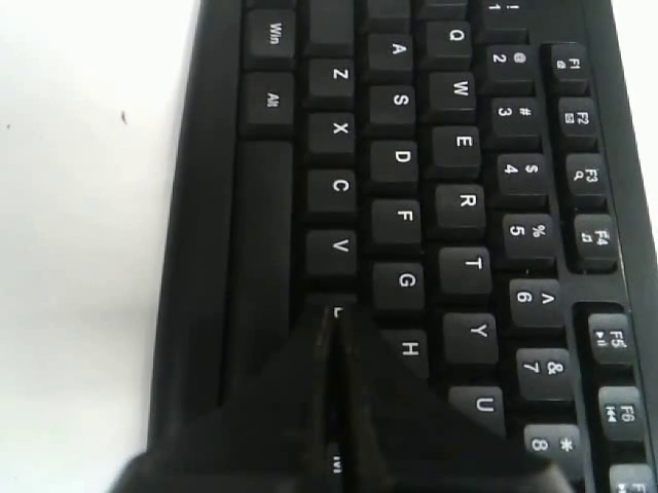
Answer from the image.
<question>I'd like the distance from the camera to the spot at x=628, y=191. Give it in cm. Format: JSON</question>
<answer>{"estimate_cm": 15.4}</answer>
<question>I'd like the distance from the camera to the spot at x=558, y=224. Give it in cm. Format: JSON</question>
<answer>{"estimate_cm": 15.0}</answer>
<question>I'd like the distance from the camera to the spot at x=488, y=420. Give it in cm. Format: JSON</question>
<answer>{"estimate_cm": 13.4}</answer>
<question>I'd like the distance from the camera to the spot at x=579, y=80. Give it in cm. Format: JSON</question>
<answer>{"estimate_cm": 16.1}</answer>
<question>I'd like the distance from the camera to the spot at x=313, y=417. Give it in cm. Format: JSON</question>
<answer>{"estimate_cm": 6.8}</answer>
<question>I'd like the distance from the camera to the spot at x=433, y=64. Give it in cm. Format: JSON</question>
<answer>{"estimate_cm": 16.4}</answer>
